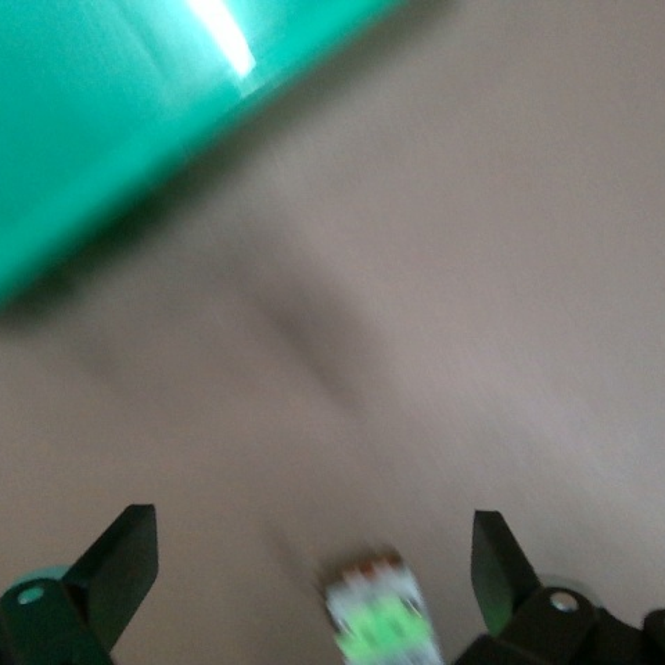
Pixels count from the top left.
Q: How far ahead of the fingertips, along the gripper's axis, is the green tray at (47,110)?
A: About 2.2 inches.
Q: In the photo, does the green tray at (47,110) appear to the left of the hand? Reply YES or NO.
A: YES.
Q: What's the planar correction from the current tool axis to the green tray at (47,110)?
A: 4.2 inches left, 5.8 inches up.
